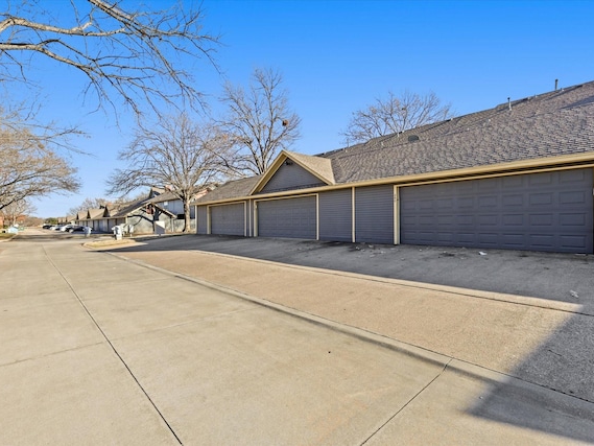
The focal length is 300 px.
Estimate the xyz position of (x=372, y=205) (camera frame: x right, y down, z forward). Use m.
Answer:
(3.10, -0.74, 12.53)

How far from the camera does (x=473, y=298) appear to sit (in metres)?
5.28

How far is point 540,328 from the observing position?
13.0ft

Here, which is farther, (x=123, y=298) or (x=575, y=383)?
(x=123, y=298)

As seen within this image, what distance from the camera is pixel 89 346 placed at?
12.1 feet

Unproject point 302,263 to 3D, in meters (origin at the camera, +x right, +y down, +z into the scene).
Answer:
(0.15, 1.29, 9.46)

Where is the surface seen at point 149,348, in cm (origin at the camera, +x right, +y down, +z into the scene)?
(-181, 154, 361)

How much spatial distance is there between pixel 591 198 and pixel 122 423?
11.0 meters

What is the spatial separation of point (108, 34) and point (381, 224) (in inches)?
408

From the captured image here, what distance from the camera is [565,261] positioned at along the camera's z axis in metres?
7.52

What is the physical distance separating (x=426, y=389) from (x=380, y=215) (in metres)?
9.92

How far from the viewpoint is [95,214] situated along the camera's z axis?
2358 inches

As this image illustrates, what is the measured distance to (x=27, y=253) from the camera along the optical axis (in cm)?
1604

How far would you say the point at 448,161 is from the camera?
1069 centimetres

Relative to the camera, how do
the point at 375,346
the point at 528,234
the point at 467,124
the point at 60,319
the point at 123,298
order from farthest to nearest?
the point at 467,124 > the point at 528,234 > the point at 123,298 > the point at 60,319 > the point at 375,346

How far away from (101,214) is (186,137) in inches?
1480

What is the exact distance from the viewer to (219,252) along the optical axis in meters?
13.3

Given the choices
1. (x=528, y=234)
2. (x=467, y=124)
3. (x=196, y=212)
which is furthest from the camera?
(x=196, y=212)

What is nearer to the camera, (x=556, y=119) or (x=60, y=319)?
(x=60, y=319)

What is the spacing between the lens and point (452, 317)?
4.48 m

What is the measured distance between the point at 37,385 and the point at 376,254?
8991 mm

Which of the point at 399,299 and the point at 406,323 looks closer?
the point at 406,323

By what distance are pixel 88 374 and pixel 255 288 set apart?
3.84 m
